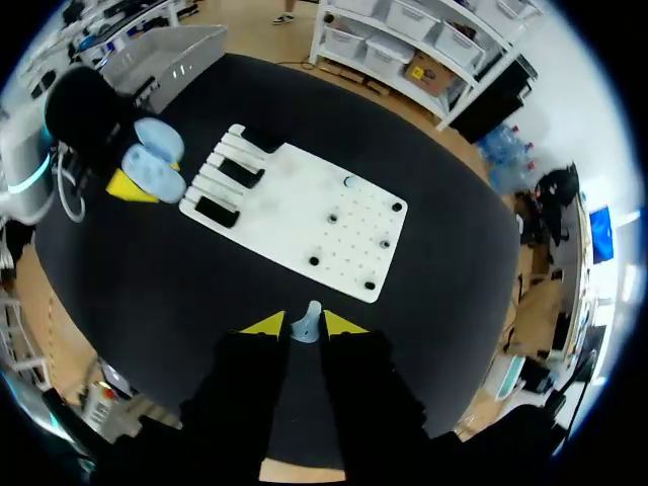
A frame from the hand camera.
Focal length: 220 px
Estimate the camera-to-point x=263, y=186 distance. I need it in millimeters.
277 millimeters
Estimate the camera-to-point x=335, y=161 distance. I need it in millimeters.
306 millimeters
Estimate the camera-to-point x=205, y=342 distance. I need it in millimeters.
239 millimeters
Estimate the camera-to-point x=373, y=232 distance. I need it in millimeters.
287 millimeters
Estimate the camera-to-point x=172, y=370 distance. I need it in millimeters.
222 millimeters
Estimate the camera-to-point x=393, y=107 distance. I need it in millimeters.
1304 millimeters
